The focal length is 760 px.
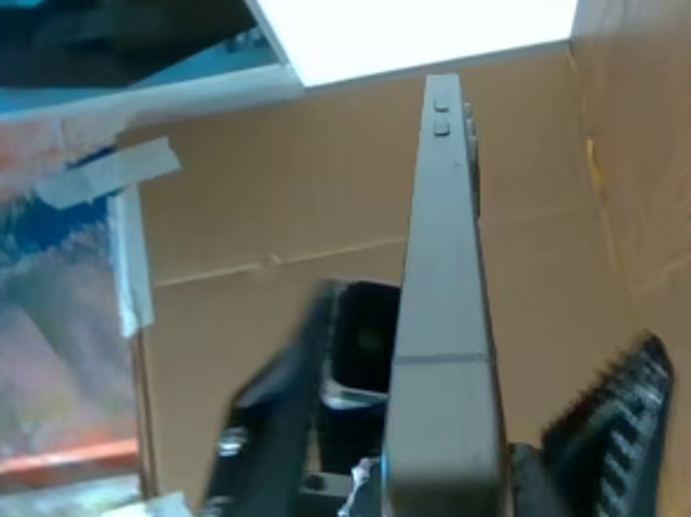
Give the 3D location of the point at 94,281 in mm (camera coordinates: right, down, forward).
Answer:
(-311, 29, 995)

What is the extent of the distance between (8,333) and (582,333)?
0.71 meters

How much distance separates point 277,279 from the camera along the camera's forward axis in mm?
946

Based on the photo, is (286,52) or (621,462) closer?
(621,462)

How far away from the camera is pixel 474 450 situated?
0.07 metres

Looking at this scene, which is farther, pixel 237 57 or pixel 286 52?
pixel 237 57

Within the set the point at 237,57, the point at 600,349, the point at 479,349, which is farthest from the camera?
the point at 237,57

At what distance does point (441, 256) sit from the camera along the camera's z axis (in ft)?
0.33

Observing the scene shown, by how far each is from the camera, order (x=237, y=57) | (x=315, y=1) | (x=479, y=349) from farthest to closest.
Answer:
(x=237, y=57)
(x=315, y=1)
(x=479, y=349)

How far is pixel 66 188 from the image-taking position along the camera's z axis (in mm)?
1023

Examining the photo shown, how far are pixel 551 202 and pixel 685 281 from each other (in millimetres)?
301

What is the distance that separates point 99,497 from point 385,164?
530 millimetres

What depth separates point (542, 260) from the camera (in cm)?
89.3

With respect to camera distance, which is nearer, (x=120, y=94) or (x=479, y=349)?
(x=479, y=349)

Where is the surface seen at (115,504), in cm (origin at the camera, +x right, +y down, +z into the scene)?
(-27.1, 29.5, 95.1)

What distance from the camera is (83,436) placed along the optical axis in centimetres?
97.2

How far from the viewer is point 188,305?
3.165 feet

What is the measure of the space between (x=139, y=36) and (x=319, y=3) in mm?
257

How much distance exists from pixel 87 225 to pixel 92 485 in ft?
1.05

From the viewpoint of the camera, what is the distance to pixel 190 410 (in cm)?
94.5

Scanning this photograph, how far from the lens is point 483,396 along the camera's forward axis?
75 mm

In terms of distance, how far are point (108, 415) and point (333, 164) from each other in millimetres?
412

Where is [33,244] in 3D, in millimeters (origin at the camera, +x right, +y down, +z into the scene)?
(-395, -19, 1020)
